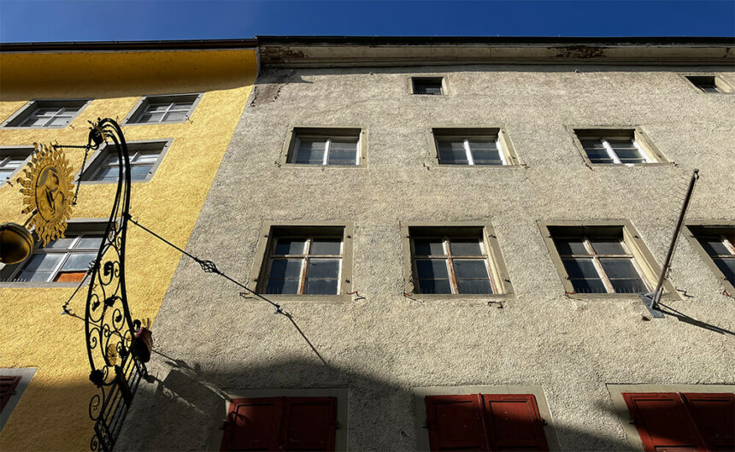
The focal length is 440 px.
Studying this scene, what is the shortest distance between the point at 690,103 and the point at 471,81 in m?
4.78

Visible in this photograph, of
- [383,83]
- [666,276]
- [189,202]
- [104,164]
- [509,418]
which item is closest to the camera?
[509,418]

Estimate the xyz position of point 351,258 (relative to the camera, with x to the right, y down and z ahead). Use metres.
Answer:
(-0.23, 0.46, 6.32)

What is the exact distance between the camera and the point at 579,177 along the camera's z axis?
7699mm

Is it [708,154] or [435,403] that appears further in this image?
[708,154]

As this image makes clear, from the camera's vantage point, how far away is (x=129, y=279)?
6.14 m

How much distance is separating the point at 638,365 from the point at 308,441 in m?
3.74

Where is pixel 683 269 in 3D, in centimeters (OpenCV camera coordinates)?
(438, 60, 612)

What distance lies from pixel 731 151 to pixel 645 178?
7.08 feet

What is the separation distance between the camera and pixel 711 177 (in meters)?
7.72

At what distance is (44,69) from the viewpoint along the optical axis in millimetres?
11688

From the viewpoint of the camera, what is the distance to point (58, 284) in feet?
20.1

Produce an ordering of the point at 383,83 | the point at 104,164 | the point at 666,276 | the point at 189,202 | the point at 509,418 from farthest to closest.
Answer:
the point at 383,83 > the point at 104,164 > the point at 189,202 > the point at 666,276 > the point at 509,418

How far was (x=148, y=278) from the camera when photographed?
6.13m

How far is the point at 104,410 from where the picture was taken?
4516 millimetres

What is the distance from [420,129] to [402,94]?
170cm

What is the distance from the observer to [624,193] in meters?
7.36

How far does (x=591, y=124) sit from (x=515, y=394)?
663cm

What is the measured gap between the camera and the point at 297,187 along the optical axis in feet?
25.0

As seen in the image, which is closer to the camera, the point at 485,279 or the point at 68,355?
the point at 68,355

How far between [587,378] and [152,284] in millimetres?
5561

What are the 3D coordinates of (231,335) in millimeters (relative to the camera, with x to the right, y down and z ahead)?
(-1654, 1327, 5359)

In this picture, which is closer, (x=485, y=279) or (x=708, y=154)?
(x=485, y=279)
